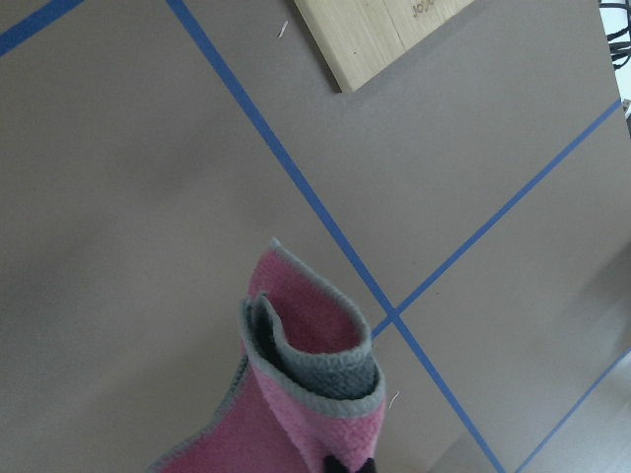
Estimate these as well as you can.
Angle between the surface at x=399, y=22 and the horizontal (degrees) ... 0°
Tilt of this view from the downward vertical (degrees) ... 31°
